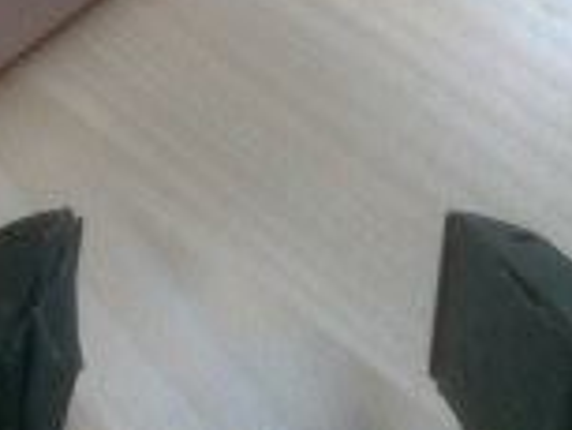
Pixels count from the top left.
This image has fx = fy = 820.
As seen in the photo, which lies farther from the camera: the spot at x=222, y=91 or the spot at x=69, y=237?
the spot at x=222, y=91
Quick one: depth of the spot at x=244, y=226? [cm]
14.2 cm
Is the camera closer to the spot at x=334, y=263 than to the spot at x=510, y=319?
nope
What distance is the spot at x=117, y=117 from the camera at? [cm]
14.9 cm
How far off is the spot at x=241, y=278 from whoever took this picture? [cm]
13.7 cm
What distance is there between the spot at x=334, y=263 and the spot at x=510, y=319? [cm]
5.8 cm
